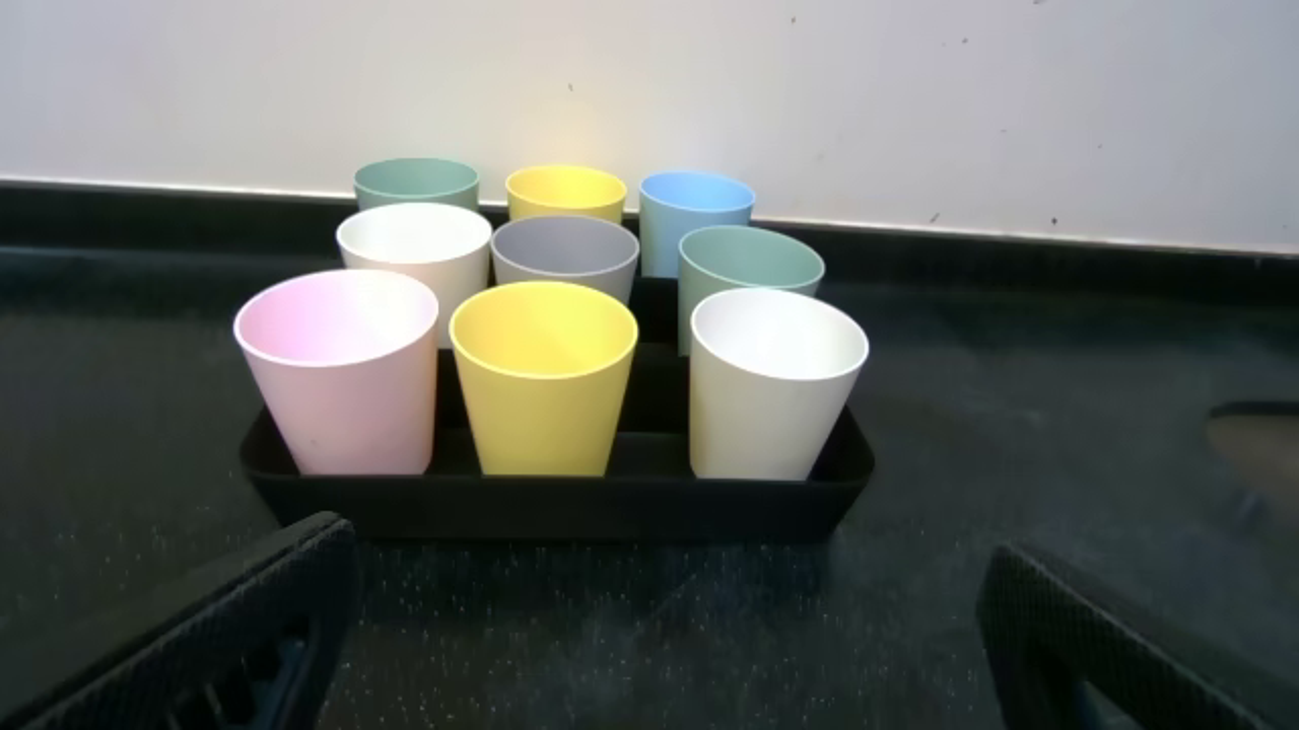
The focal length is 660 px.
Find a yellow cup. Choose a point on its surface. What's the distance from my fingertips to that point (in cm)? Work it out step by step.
Where the fingertips would meet: at (636, 610), depth: about 9.6 cm
Yellow cup: at (542, 333), depth: about 32.2 cm
Ahead = object depth - fingertip depth = 32.2 - 9.6 = 22.6 cm
Right of the fingertips: about -4.5 cm
Down from the fingertips: about -5.2 cm
Total distance = sqrt(ahead^2 + right^2 + down^2) = sqrt(22.6^2 + (-4.5)^2 + (-5.2)^2) = 23.6 cm
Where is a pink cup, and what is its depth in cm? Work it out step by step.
Pixel: (335, 337)
Edge pixels: (335, 270), (335, 473)
Size in the image = 473 - 270 = 203 px
Actual size: about 9.1 cm
Distance = focal length * actual size / size in the image = 660 * 9.1 / 203 = 29.6 cm
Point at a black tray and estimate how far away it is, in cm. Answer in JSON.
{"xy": [646, 503], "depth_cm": 28.9}
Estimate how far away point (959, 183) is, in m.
0.518
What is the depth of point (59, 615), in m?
0.247
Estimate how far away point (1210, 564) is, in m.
0.318
